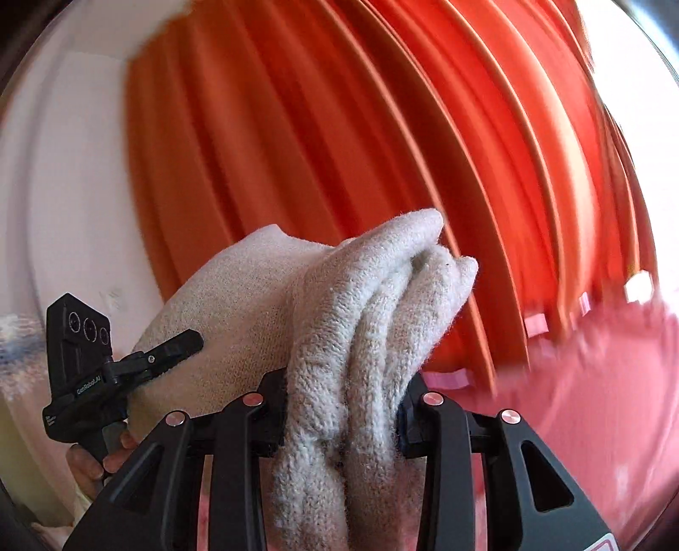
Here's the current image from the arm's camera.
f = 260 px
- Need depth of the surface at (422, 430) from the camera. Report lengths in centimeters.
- 7.1 cm
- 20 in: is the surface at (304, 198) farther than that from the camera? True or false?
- true
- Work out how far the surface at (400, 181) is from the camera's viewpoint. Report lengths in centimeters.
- 57.1 cm
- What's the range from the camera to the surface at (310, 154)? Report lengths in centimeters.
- 62.1 cm
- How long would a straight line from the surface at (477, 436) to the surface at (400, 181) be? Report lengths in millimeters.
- 592 mm
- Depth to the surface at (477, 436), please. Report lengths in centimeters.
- 6.5 cm
